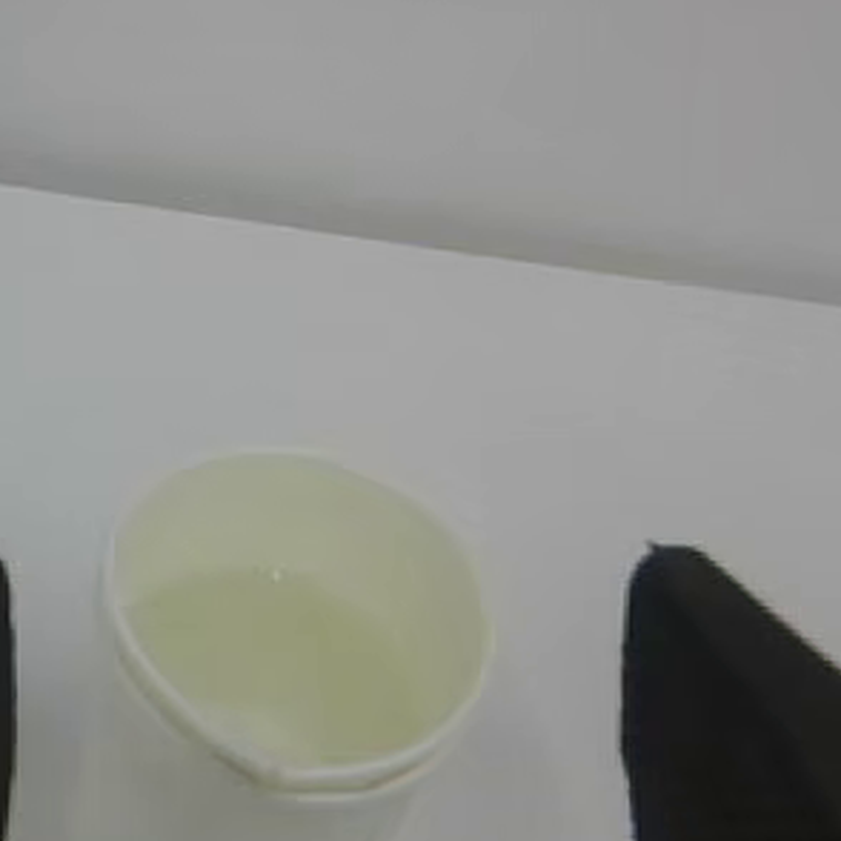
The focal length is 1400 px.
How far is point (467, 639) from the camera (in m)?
0.24
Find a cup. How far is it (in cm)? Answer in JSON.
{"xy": [293, 625], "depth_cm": 26.9}
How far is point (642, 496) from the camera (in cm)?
43.1
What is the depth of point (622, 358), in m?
0.50
